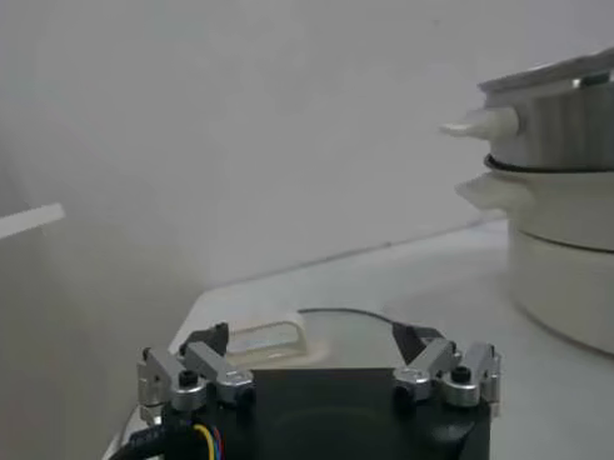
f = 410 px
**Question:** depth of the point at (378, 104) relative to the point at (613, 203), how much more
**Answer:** Approximately 374 millimetres

